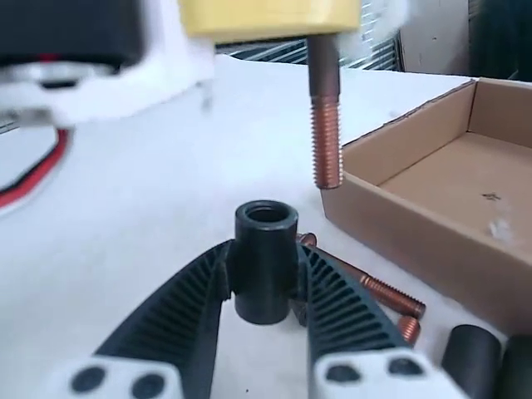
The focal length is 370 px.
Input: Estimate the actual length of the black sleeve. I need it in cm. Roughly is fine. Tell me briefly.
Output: Approximately 4cm.
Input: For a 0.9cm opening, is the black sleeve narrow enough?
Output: no
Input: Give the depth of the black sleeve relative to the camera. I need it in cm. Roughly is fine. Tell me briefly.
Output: Its depth is about 11cm.
